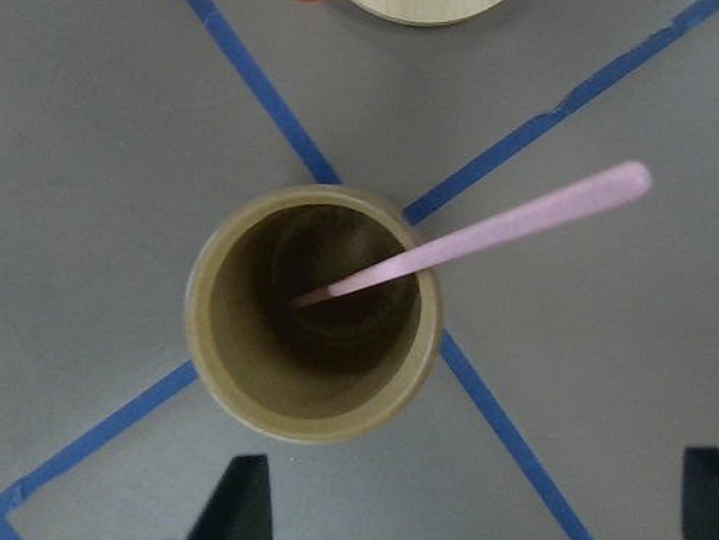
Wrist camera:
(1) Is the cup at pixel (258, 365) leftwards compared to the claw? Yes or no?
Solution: Yes.
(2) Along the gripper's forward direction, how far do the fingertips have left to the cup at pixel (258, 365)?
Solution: 9.2 cm along the approach axis.
